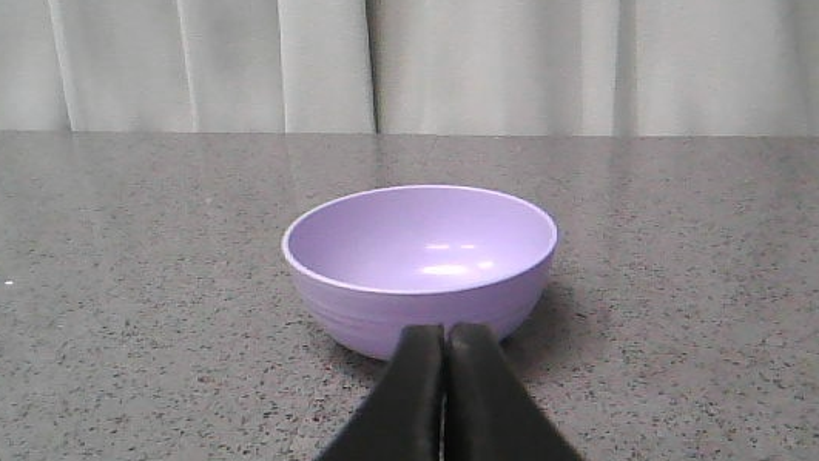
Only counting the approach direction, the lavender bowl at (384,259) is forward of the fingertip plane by 27.7 centimeters.
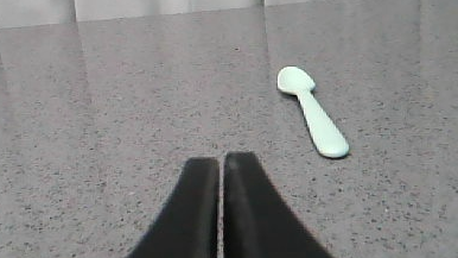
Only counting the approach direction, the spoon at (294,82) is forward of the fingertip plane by 36.9 centimeters.
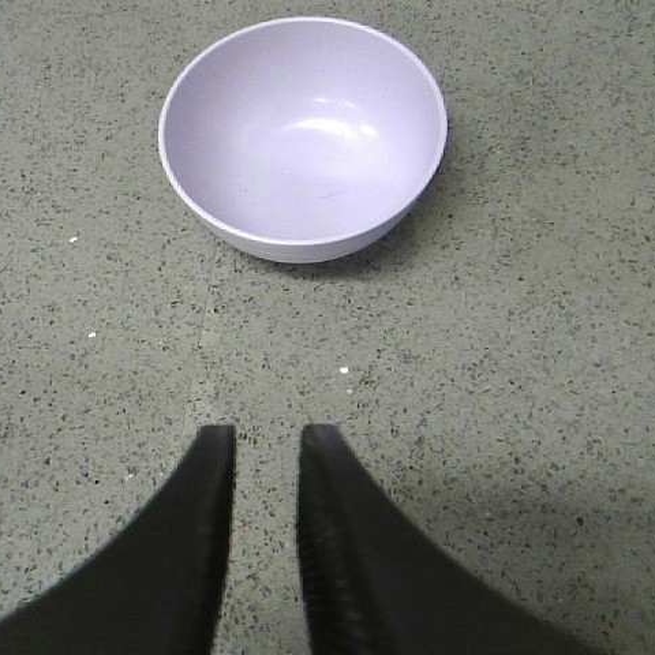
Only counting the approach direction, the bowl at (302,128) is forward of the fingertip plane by 27.3 centimeters.
